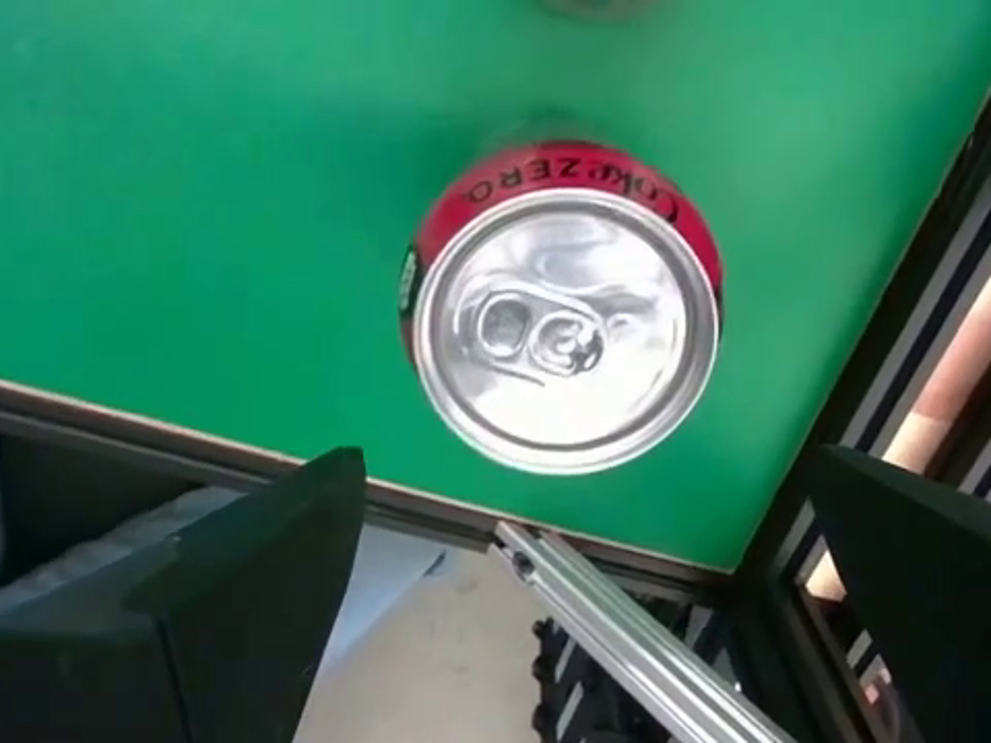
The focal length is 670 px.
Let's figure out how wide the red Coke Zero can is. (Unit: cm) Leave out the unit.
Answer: 6
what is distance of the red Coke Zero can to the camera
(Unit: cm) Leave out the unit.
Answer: 12
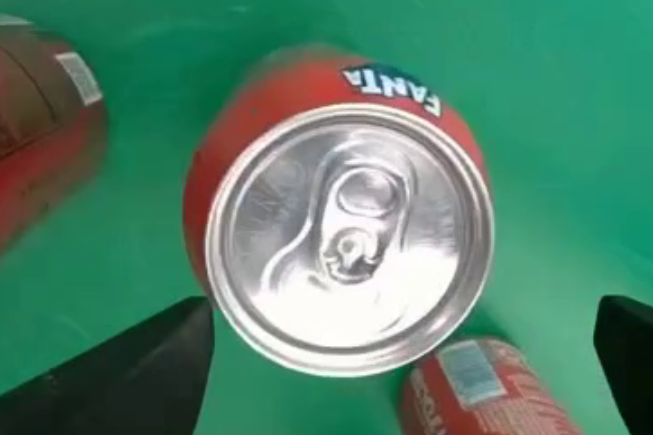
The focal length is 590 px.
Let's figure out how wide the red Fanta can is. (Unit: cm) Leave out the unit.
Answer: 6
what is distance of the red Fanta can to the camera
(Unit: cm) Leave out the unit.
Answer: 11
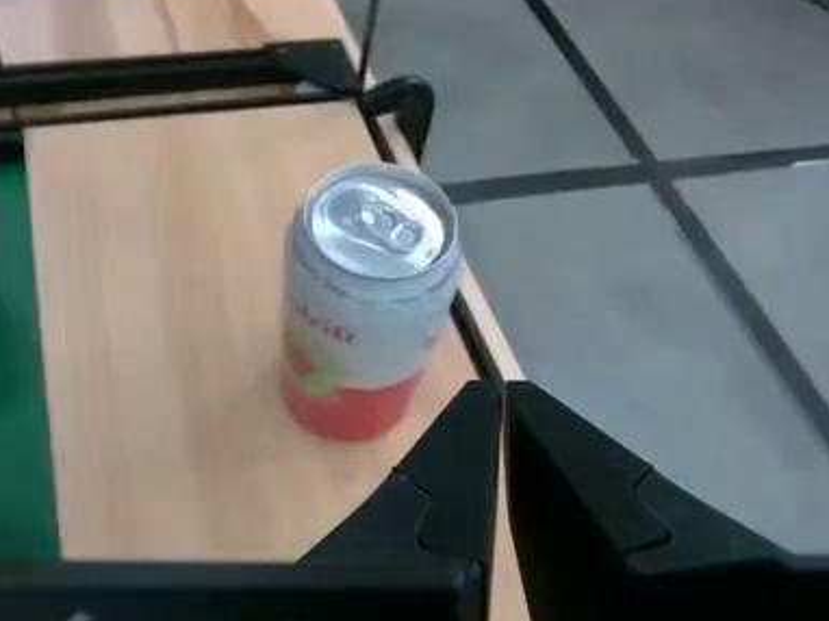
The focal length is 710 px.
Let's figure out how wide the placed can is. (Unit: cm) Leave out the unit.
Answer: 6
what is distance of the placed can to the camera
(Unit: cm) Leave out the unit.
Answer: 24
